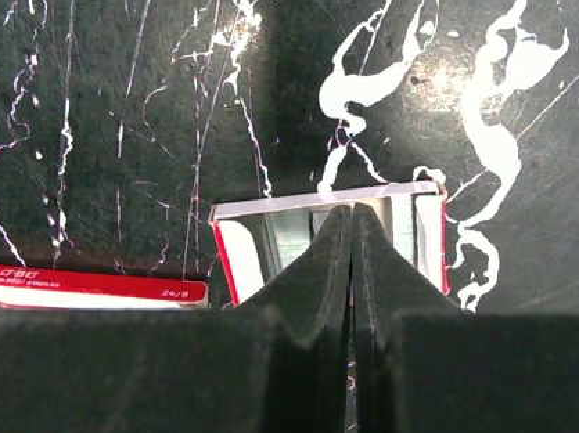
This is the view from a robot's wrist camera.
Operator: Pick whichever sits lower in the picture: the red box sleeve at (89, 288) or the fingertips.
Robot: The red box sleeve at (89, 288)
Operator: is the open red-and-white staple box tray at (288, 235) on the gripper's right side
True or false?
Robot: False
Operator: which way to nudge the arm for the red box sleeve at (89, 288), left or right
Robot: left
